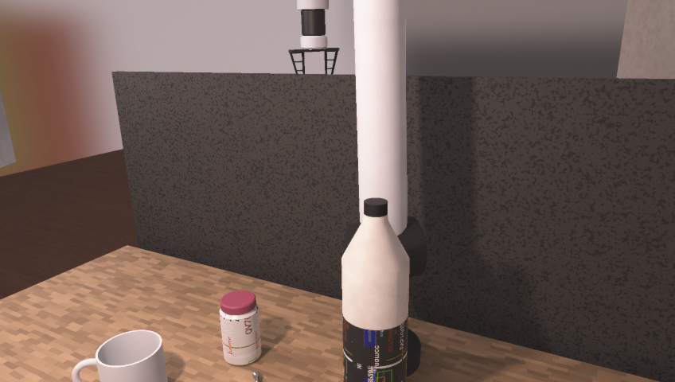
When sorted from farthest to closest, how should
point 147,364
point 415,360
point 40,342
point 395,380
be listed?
1. point 40,342
2. point 415,360
3. point 147,364
4. point 395,380

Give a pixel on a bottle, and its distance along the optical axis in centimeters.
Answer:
[375,300], 59.1 centimeters

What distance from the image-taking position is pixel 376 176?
680mm

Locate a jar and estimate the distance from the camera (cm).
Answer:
(239, 328), 75.8 cm

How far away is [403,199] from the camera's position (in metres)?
0.700

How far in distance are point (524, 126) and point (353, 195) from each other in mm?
341

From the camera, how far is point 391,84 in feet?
2.141

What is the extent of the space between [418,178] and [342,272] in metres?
0.318

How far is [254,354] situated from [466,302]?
395 millimetres

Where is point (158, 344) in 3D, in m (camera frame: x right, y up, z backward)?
(-0.275, -0.236, -0.740)

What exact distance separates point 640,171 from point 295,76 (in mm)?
608

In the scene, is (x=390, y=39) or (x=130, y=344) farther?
(x=130, y=344)

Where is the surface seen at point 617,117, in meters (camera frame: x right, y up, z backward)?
(0.408, 0.107, -0.699)

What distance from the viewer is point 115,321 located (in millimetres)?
917

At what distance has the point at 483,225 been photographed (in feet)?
2.750

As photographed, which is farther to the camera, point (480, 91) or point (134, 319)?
point (134, 319)

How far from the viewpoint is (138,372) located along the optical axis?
2.223 ft

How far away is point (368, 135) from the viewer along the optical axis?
67.3 cm

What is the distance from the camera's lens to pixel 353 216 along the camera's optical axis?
96.0 centimetres
